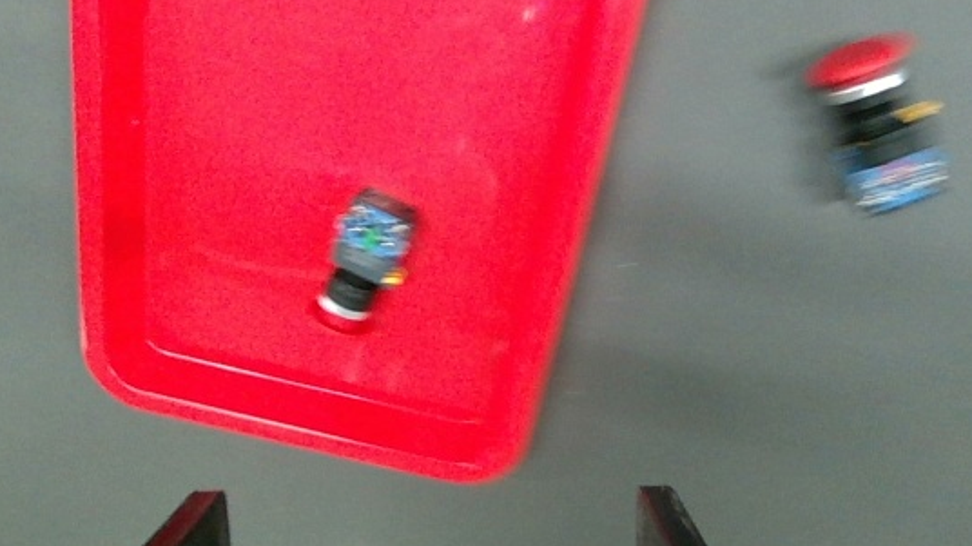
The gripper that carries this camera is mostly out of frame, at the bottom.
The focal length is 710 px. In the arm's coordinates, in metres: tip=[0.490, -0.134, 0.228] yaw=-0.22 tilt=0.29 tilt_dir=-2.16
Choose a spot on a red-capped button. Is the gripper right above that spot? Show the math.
Red-capped button: at (876, 57)
Spot straight below the gripper: (506, 233)
Offset right in the picture ≈ 0.168 m
Offset up in the picture ≈ 0.094 m
Picture right, in the arm's axes = (cos(yaw), sin(yaw)) = (cos(-0.22), sin(-0.22)) = (0.976, -0.218)
Picture up, in the arm's axes = (-sin(yaw), cos(yaw)) = (0.218, 0.976)
Move = offset right · picture right + offset up · picture up = 0.168 · (0.976, -0.218) + 0.094 · (0.218, 0.976) = (0.184, 0.055) m
New position = tip + move = (0.490, -0.134) + (0.184, 0.055) = (0.674, -0.079) m
Distance to move = √(0.184² + 0.055²) = 0.192 m
Lined up (within 0.02 m)? 0.192 ≥ 0.02, so no
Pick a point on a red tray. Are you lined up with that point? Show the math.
Red tray: at (320, 11)
Spot straight below the gripper: (506, 233)
Offset right in the picture ≈ -0.093 m
Offset up in the picture ≈ 0.117 m
Picture right, in the arm's axes = (cos(yaw), sin(yaw)) = (cos(-0.22), sin(-0.22)) = (0.976, -0.218)
Picture up, in the arm's axes = (-sin(yaw), cos(yaw)) = (0.218, 0.976)
Move = offset right · picture right + offset up · picture up = -0.093 · (0.976, -0.218) + 0.117 · (0.218, 0.976) = (-0.065, 0.134) m
New position = tip + move = (0.490, -0.134) + (-0.065, 0.134) = (0.425, 0.000) m
Distance to move = √((-0.065)² + 0.134²) = 0.149 m
Lined up (within 0.02 m)? 0.149 ≥ 0.02, so no
